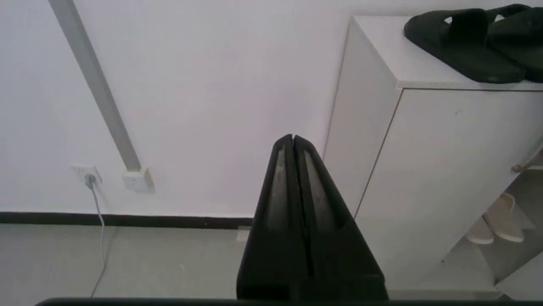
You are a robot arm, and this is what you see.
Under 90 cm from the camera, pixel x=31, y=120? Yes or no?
Yes.
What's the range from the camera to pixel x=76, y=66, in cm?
The depth is 56.5 cm.
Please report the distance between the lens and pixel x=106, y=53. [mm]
Its depth is about 549 mm.
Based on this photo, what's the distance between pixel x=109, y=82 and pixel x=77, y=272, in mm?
Close to 605 mm.
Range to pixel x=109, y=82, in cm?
It's about 58.9 cm away.
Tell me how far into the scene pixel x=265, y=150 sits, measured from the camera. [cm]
It's about 70.2 cm away.
